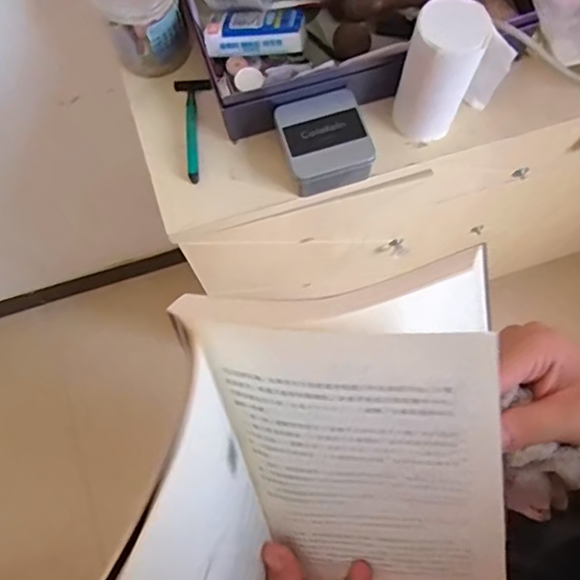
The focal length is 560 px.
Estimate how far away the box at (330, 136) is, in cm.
57.7
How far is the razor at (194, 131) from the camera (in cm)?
60.3
